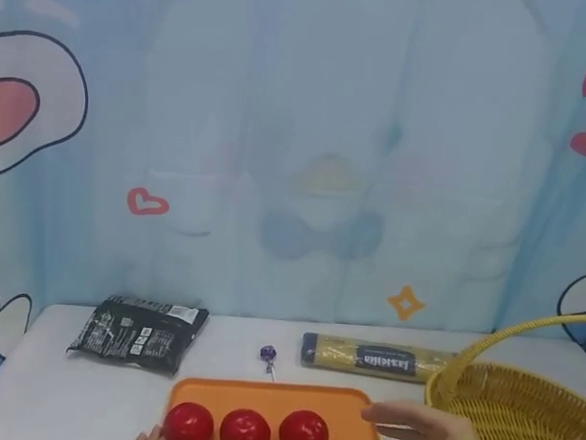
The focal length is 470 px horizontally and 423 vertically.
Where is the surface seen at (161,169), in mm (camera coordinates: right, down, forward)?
(-208, -88, 730)

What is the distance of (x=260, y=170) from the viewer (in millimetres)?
735

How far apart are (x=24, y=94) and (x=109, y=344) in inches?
17.35

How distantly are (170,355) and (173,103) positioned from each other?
43.4 cm

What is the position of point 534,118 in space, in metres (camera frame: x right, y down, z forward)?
(0.325, -0.152, 0.673)

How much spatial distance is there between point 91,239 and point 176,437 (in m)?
0.39

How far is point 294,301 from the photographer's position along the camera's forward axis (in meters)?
0.88

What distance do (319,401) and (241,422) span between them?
0.445 feet

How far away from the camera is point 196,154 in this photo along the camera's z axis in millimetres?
720

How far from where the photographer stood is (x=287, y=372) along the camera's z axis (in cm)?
76.2

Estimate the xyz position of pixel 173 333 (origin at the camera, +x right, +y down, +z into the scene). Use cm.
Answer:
(-20.4, 21.3, 77.1)

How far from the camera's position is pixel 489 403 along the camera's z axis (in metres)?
0.72

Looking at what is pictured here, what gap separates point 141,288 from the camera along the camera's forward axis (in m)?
0.84

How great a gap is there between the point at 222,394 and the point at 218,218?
1.016 ft

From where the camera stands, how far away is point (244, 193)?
757 mm

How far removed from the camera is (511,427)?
2.295 feet

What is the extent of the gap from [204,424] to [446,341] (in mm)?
471

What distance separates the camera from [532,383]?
706 millimetres

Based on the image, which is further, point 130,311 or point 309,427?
point 130,311
